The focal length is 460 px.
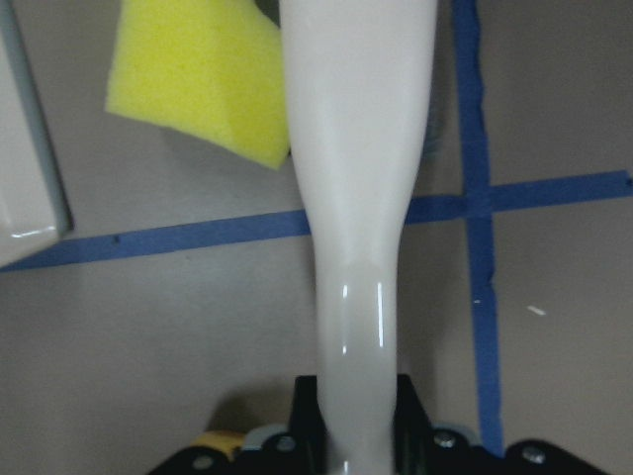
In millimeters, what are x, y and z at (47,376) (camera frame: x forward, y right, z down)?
(194, -117, 61)

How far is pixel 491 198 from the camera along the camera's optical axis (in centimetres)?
16.9

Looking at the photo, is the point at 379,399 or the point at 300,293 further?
the point at 300,293

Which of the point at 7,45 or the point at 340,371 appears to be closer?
the point at 340,371

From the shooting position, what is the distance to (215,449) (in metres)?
0.110

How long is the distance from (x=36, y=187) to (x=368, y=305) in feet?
0.447

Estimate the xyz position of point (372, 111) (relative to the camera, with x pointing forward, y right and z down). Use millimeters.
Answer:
(121, 13, -33)

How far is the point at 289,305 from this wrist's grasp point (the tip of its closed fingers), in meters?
0.046

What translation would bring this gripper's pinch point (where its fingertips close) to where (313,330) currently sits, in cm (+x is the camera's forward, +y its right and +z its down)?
(2.5, -1.5, -2.1)

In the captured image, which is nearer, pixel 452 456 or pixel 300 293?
pixel 452 456

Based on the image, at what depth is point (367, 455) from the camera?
12.9cm

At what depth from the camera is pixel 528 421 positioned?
0.190m

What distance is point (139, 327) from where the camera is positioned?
7.37 inches

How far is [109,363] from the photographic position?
19.2 cm

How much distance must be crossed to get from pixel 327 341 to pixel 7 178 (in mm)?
139

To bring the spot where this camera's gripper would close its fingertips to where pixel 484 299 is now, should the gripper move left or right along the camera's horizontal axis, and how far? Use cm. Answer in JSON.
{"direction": "right", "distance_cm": 5.2}

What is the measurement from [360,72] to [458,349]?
0.389 feet

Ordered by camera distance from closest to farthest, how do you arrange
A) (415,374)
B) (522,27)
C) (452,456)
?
(452,456)
(522,27)
(415,374)

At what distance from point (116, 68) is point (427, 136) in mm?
110

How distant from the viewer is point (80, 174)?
173 millimetres

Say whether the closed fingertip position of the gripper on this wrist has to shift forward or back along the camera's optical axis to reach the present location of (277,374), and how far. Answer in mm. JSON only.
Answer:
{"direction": "forward", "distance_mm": 30}

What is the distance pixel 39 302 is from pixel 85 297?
2.0 centimetres

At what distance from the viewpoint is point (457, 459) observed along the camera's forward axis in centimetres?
10.5

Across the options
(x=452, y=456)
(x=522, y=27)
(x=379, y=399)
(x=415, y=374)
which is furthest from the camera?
(x=415, y=374)

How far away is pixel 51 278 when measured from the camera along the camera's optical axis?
0.184 m

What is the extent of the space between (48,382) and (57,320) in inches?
1.19

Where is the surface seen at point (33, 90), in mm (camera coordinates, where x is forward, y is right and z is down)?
(167, -106, -53)
